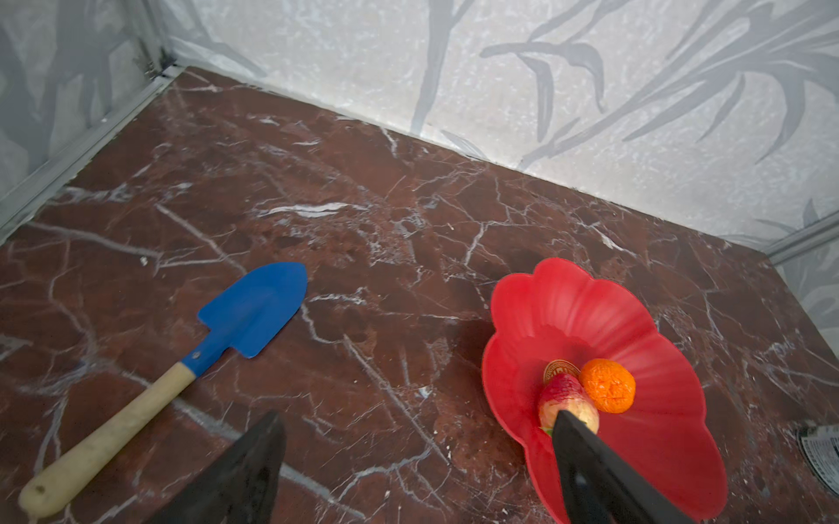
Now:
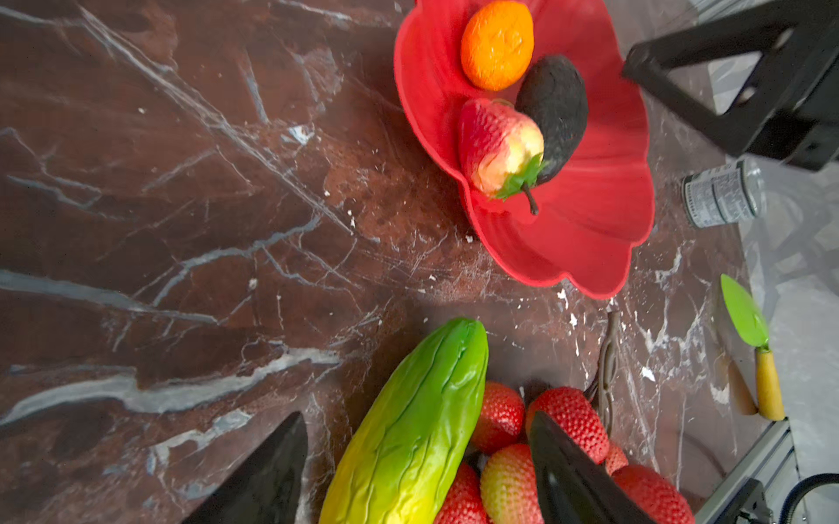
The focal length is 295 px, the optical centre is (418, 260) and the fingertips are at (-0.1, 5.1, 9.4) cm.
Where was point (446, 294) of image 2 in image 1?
out of view
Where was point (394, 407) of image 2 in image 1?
out of view
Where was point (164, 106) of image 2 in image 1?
[364, 378]
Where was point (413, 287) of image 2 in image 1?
[489, 518]
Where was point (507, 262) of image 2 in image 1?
[556, 510]
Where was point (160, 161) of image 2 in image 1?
[357, 409]
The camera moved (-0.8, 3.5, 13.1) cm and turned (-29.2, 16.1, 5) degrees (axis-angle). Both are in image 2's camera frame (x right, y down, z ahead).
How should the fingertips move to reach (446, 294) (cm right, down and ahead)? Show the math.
Same point in image 1: out of view, so can't triangulate
Depth by eye ≈ 19.7 cm
Right of the camera ≈ 1.9 cm
Down from the camera ≈ 2.1 cm
From the fingertips = (right, down, depth) - fingertips = (1.9, 2.1, 19.7) - (-0.1, 5.1, 9.4) = (2.0, -3.0, 10.3) cm
Between the fingers? no
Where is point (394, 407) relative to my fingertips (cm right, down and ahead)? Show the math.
Same point in image 1: out of view, so can't triangulate
Depth by eye ≈ 13.6 cm
Right of the camera ≈ -1.1 cm
Down from the camera ≈ 6.3 cm
From the fingertips = (right, down, depth) - fingertips = (-1.1, 6.3, 13.6) - (-0.1, 5.1, 9.4) = (-1.0, 1.2, 4.2) cm
Between the fingers? no
